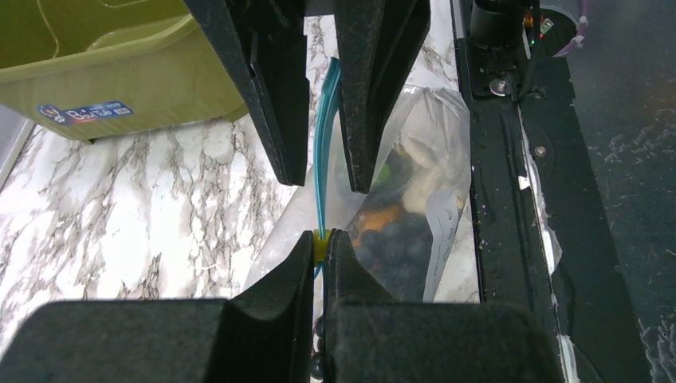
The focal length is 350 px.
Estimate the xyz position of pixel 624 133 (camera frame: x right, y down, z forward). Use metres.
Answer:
(0.307, -0.067, 0.370)

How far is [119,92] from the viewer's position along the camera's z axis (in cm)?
41.6

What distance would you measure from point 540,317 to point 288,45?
1.054 ft

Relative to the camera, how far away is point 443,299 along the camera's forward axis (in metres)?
0.341

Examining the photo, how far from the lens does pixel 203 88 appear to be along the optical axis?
0.424 m

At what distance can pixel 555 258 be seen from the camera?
331mm

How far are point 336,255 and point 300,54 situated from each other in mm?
87

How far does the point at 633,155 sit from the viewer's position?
358mm

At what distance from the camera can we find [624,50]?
41.3 centimetres

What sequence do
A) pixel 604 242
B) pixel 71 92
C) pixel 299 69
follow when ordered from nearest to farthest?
pixel 299 69 → pixel 604 242 → pixel 71 92

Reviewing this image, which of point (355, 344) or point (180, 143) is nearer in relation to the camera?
point (355, 344)

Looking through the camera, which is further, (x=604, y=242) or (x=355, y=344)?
(x=604, y=242)

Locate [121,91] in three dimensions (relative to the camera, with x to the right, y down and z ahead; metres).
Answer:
(-0.266, -0.126, 0.414)

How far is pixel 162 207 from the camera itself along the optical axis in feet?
1.516

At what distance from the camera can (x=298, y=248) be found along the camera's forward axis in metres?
0.120

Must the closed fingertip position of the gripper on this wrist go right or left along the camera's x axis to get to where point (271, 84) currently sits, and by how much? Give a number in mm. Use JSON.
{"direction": "left", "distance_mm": 18}

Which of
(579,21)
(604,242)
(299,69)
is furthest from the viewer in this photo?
(579,21)

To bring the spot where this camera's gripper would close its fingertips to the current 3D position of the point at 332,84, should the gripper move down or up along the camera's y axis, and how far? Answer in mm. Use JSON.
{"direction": "up", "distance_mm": 55}

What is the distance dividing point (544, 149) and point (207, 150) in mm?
429

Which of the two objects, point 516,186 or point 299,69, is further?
point 516,186

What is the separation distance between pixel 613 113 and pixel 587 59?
0.084 meters

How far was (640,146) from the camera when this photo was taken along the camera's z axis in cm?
36.1

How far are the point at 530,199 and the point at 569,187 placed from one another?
0.133 feet

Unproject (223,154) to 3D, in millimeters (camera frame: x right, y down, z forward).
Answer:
(-163, -58, 478)

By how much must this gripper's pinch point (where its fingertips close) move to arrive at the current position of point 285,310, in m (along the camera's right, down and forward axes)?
(-0.003, 0.004, -0.082)

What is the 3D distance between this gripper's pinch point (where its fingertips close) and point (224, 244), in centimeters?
30.3

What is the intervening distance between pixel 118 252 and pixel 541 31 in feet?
2.053
